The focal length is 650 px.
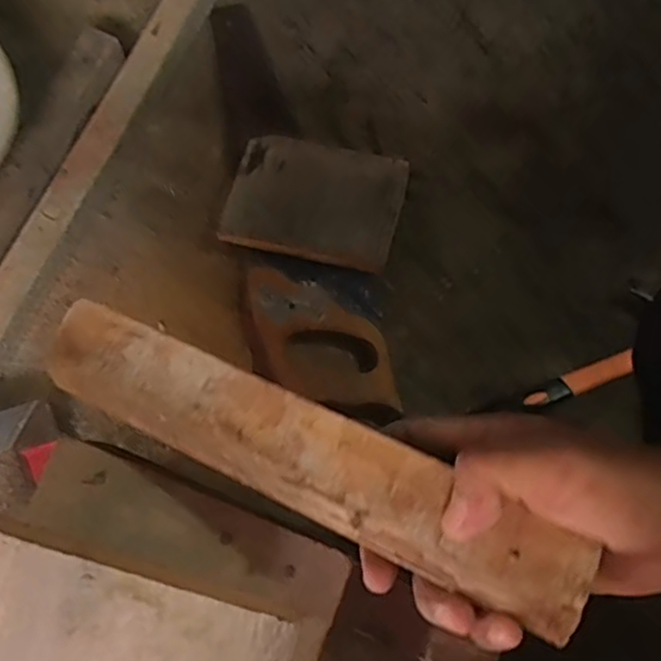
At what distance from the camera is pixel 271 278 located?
0.662 meters

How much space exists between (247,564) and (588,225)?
501mm

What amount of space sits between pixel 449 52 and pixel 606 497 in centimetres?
54.7

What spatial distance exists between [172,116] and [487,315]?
1.384ft

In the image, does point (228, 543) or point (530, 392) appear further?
point (530, 392)

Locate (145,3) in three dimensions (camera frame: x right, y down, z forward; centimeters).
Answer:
(-23.0, -40.8, 80.6)

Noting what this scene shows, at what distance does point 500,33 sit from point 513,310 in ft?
0.913

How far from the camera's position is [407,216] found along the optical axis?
0.683m

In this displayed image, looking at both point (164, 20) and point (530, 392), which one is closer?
point (530, 392)

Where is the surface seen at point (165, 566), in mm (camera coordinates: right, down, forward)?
(-90, 128, 351)

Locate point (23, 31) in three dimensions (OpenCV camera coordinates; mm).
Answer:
(-363, -354, 766)

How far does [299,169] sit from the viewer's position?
27.03 inches

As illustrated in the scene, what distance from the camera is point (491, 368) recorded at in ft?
2.130

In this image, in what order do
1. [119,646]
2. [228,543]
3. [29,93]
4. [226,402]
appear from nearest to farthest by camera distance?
[119,646], [226,402], [228,543], [29,93]

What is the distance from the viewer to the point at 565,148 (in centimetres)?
65.3

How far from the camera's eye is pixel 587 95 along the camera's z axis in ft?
2.116

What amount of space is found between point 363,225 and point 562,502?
440mm

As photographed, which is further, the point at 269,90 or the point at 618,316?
the point at 269,90

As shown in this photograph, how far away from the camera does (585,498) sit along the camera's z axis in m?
0.257

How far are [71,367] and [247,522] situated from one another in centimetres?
12.8

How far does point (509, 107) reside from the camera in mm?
655

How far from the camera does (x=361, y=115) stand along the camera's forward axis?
0.707 m

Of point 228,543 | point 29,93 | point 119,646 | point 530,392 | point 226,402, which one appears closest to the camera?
point 119,646
